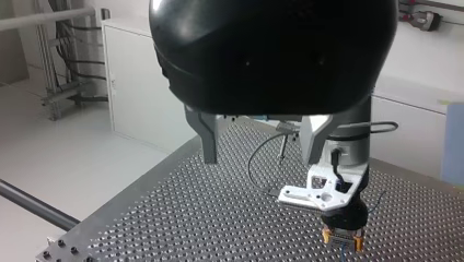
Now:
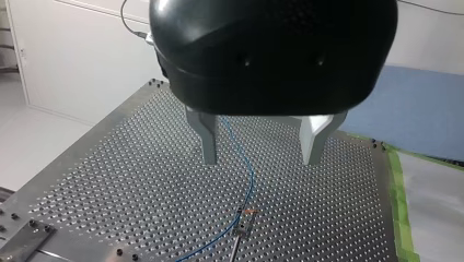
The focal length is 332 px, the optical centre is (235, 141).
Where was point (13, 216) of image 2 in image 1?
[73, 250]
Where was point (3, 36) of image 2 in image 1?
[99, 68]
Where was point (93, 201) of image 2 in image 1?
[154, 241]
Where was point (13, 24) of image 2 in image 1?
[107, 58]
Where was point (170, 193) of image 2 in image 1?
[236, 241]
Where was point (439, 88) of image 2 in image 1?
out of view
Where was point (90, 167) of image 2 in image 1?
[156, 202]
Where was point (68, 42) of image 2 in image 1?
[153, 74]
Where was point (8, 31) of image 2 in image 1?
[102, 64]
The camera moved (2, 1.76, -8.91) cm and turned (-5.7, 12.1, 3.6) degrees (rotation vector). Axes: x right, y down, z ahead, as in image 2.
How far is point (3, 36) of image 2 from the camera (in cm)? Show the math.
Match in image 1: (99, 68)
Lens distortion: small
Without the rotation = (99, 68) rotated by (5.7, -12.1, -3.6) degrees = (-4, 33)
Parallax in x = -4 − 3 = -7 px, too small to triangulate
Depth by eye ≈ 206.5 cm
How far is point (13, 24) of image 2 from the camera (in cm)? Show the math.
Match in image 1: (107, 58)
Lens distortion: small
Without the rotation = (107, 58) rotated by (5.7, -12.1, -3.6) degrees = (5, 21)
Parallax in x = 5 − 13 = -8 px, too small to triangulate
Depth by eye ≈ 174.7 cm
